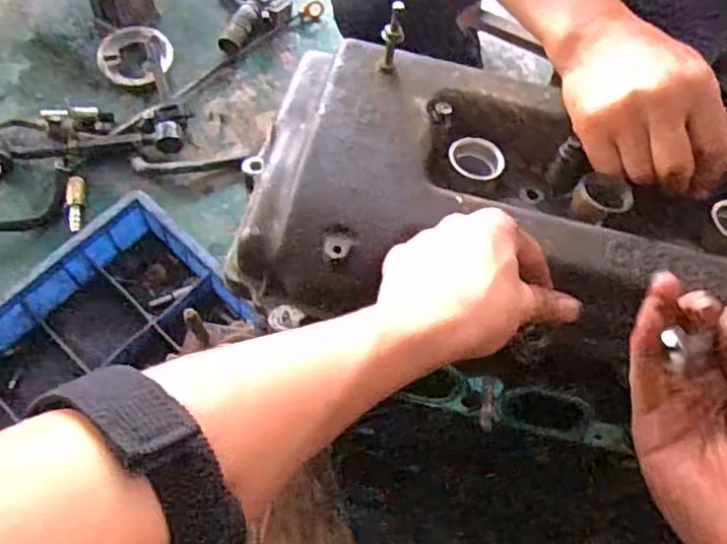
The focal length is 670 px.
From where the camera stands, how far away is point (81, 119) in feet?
3.580

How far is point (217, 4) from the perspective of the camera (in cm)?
123.7

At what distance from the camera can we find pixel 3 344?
90.9 cm

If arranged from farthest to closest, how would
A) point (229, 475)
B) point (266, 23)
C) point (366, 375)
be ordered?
1. point (266, 23)
2. point (366, 375)
3. point (229, 475)

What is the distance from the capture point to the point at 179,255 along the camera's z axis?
1.027 m

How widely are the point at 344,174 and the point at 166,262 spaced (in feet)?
2.329

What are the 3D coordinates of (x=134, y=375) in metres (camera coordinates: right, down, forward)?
(-0.066, 0.030, 0.193)

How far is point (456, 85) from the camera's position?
0.445 metres

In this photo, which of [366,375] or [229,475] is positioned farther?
[366,375]

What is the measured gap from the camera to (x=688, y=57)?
1.319ft

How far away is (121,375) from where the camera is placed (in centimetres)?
19.2

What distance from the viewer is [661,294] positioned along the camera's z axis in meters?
0.292

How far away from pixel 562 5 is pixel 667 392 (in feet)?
0.895

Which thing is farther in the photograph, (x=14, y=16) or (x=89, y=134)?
(x=14, y=16)

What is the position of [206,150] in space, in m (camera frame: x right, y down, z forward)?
(-0.257, -0.199, 1.105)

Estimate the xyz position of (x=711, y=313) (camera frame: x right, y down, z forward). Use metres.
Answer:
(0.148, 0.017, 0.286)

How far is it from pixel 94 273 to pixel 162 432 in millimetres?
863

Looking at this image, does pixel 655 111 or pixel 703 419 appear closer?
pixel 703 419

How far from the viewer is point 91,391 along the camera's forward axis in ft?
0.603

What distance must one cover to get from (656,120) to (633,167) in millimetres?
31

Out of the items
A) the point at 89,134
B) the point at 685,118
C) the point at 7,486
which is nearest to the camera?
the point at 7,486

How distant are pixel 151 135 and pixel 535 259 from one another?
856mm

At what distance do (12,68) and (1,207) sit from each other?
272mm
